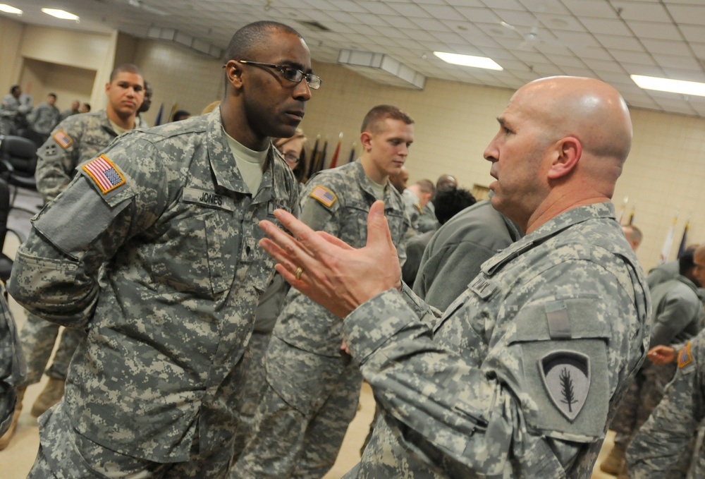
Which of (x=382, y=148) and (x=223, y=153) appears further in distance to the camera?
(x=382, y=148)

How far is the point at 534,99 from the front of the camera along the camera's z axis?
1189 mm

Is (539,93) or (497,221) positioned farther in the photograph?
(497,221)

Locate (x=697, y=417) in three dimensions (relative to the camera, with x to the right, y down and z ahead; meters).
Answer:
(1.82, 0.93, 3.03)

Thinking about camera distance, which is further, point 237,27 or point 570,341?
point 237,27

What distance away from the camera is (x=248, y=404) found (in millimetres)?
2930

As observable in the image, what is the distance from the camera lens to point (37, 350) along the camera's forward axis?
124 inches

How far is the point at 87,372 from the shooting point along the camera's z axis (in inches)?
62.8

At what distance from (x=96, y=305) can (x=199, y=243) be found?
329 mm

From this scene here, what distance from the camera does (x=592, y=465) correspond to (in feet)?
3.54

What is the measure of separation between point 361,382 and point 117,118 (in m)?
2.52

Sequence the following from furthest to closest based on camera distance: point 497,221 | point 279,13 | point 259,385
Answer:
point 279,13 > point 259,385 > point 497,221

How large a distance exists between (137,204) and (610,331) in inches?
45.7

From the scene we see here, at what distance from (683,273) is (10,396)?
477 cm

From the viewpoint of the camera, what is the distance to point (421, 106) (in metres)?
10.8

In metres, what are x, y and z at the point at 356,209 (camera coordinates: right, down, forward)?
(0.02, -0.15, 2.92)

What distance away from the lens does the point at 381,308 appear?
39.3 inches

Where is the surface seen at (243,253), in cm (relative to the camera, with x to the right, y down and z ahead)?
(-32, 4, 171)

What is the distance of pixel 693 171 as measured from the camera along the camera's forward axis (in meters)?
8.53

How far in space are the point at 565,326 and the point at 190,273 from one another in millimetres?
1050

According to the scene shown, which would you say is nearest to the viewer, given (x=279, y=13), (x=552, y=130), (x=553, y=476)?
(x=553, y=476)

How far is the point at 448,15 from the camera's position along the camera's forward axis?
6.91 m

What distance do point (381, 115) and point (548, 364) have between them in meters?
2.49
